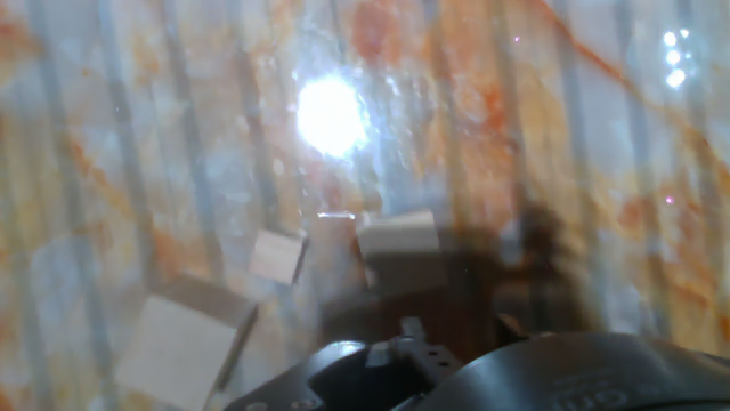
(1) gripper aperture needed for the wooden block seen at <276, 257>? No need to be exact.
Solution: 1 inch
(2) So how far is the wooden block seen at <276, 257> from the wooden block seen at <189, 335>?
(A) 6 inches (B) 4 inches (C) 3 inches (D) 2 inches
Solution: C
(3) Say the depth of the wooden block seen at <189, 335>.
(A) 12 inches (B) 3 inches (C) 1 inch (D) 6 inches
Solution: A
